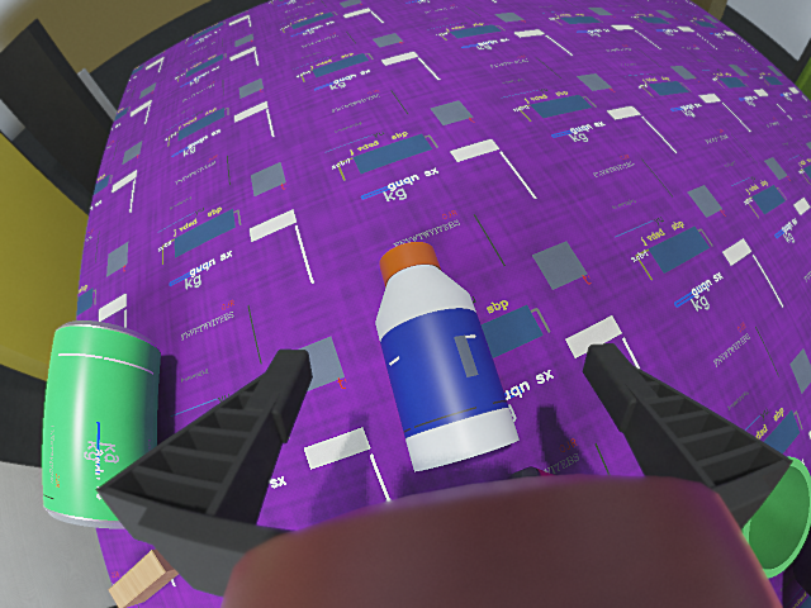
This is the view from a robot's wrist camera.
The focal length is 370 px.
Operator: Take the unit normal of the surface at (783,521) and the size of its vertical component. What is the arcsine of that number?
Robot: 6 degrees
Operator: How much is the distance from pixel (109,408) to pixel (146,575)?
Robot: 4.0 in
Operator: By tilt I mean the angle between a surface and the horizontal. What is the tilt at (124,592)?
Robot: 0 degrees
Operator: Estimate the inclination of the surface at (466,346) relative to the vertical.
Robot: 60 degrees
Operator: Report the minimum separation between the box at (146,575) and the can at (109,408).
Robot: 0.6 in
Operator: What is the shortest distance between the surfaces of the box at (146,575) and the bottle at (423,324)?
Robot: 6.1 in
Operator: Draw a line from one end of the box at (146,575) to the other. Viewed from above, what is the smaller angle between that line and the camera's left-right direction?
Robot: 44 degrees
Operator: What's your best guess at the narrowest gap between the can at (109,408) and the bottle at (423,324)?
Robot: 5.3 in
